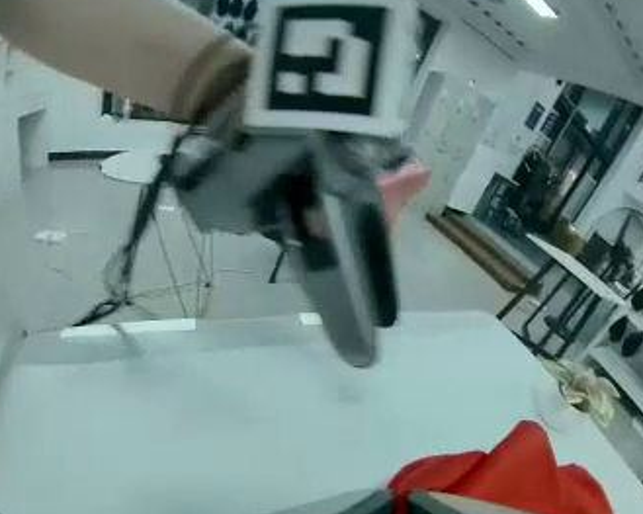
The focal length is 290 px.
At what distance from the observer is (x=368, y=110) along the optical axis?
0.404ft

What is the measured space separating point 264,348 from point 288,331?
1.35 inches

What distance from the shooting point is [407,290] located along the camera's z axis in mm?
2217

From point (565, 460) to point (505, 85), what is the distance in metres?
5.254

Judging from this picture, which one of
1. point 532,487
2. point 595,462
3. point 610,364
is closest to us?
point 532,487

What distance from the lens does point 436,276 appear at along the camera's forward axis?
2.561m

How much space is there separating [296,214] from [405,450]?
189mm

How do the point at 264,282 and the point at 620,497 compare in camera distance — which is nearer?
the point at 620,497

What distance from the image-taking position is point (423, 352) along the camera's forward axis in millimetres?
303

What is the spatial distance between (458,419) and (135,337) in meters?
0.300

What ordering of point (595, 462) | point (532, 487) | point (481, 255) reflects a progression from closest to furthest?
1. point (532, 487)
2. point (595, 462)
3. point (481, 255)

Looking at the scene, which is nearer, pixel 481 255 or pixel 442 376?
pixel 442 376

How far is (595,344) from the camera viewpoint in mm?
1833

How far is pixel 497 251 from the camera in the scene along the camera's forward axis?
328.8 cm

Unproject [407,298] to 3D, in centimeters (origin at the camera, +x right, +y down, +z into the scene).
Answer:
(62.3, 28.6, 210.4)

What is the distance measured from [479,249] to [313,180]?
3.757 metres

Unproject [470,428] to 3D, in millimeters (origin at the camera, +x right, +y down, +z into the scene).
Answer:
(134, 156, 217)

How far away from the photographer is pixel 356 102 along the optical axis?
0.405 feet

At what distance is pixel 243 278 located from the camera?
6.380 ft

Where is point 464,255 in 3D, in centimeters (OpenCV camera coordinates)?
(168.2, -8.8, 333.0)

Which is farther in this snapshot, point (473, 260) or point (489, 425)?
point (473, 260)

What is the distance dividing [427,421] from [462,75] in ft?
15.566

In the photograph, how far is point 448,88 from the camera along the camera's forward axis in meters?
3.420
